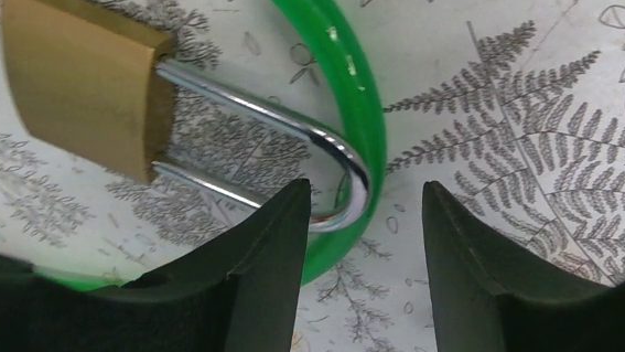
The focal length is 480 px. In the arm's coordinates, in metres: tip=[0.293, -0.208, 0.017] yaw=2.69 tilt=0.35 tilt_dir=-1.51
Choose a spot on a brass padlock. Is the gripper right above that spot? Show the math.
Brass padlock: at (94, 72)
Spot straight below the gripper: (366, 187)
Error right in the picture ≈ -0.077 m
Error up in the picture ≈ 0.037 m
Picture right, in the arm's axes = (cos(yaw), sin(yaw)) = (cos(2.69), sin(2.69)) = (-0.900, 0.436)
Picture up, in the arm's axes = (-sin(yaw), cos(yaw)) = (-0.436, -0.900)
Move = error right × picture right + error up × picture up = -0.077 × (-0.900, 0.436) + 0.037 × (-0.436, -0.900) = (0.053, -0.067) m
Goal = tip + move = (0.293, -0.208) + (0.053, -0.067) = (0.346, -0.275) m
Distance to move = √(0.053² + (-0.067)²) = 0.085 m
Lined up (within 0.02 m)? 0.085 ≥ 0.02, so no
